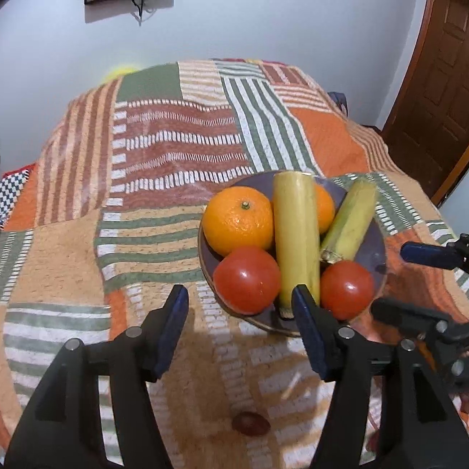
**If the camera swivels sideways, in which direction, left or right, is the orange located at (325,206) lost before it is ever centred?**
Left.

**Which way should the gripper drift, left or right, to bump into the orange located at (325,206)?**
Right.

